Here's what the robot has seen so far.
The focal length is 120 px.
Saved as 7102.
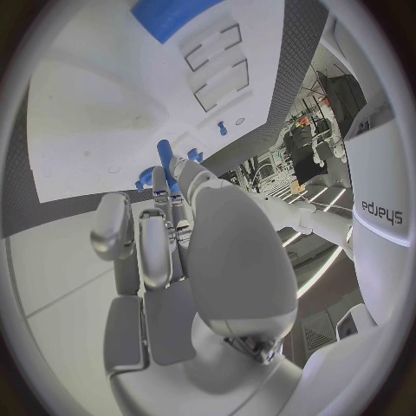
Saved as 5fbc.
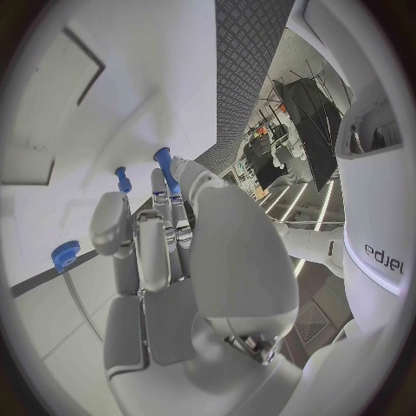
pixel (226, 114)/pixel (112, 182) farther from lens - pixel (226, 114)
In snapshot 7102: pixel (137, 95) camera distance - 8.5 cm
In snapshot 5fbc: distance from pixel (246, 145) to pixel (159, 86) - 192.8 cm
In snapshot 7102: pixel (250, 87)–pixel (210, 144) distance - 15.1 cm
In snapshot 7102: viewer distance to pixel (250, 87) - 13.4 cm
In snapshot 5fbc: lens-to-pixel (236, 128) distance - 22.0 cm
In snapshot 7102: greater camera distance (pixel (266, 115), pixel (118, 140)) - pixel (266, 115)
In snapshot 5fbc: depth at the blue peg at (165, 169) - 12.3 cm
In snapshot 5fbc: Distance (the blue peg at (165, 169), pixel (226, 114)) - 11.7 cm
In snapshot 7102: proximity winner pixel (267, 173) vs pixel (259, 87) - pixel (259, 87)
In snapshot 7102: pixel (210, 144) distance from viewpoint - 27.2 cm
